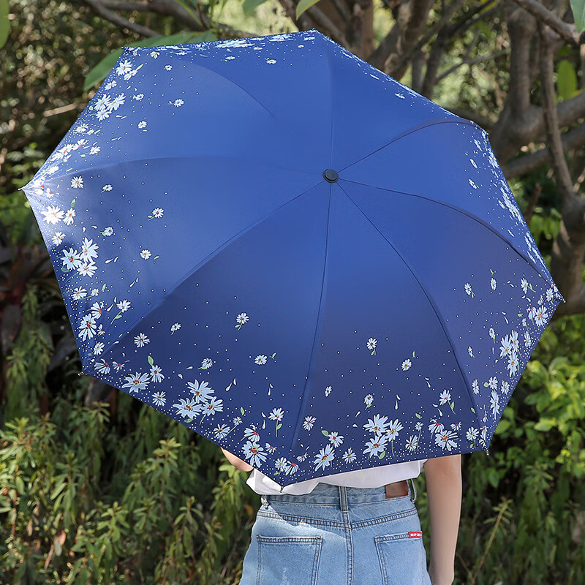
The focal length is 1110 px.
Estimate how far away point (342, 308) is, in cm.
188.7
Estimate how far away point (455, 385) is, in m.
1.984
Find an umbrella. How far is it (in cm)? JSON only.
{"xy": [291, 257], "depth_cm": 189.4}
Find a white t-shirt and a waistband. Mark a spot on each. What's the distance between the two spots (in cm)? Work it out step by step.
White t-shirt: at (341, 478), depth ≈ 208.9 cm
Waistband: at (337, 494), depth ≈ 211.4 cm
Difference across the image ≈ 3.5 cm
Depth difference = 211.4 − 208.9 = 2.5 cm
Distance = √(difference across the image² + depth difference²) = √(3.5² + 2.5²) = 4.3 cm
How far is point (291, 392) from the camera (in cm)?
187.8
